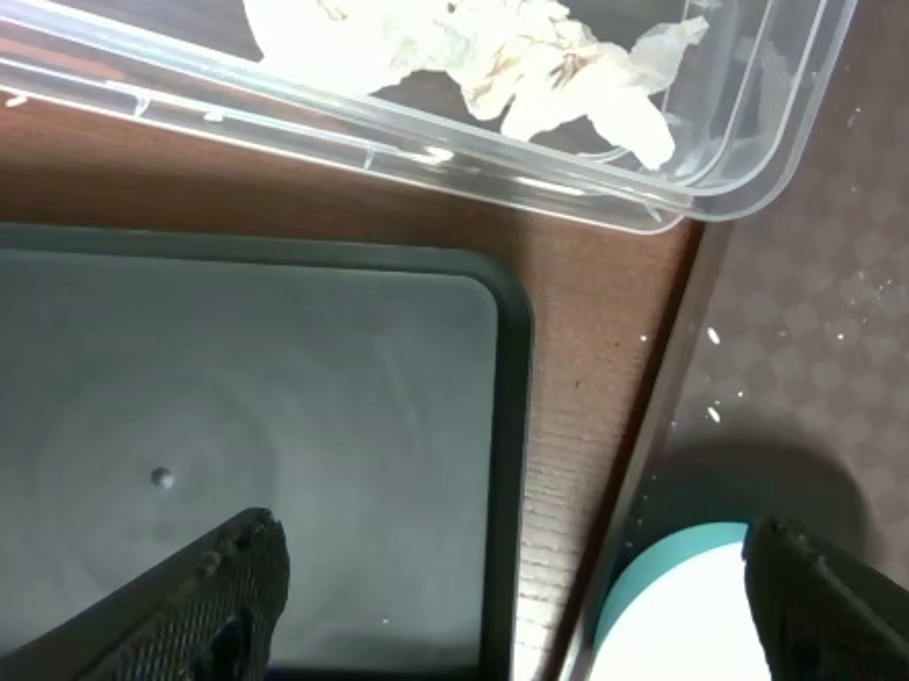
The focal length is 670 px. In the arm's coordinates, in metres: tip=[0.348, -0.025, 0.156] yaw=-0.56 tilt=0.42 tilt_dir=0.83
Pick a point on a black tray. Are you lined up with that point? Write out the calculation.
Black tray: pixel (64, 348)
Going straight down, the gripper lands at: (478, 382)
Gap right in the picture ≈ -0.155 m
Gap up in the picture ≈ 0.012 m
Picture right, in the arm's axes = (cos(yaw), sin(yaw)) = (cos(-0.56), sin(-0.56)) = (0.847, -0.531)
Picture up, in the arm's axes = (-sin(yaw), cos(yaw)) = (0.531, 0.847)
Move = gap right × picture right + gap up × picture up = -0.155 × (0.847, -0.531) + 0.012 × (0.531, 0.847) = (-0.125, 0.092) m
Goal = tip + move = (0.348, -0.025) + (-0.125, 0.092) = (0.223, 0.067) m
Distance to move = √((-0.125)² + 0.092²) = 0.155 m
Lined up (within 0.02 m)? 0.155 ≥ 0.02, so no
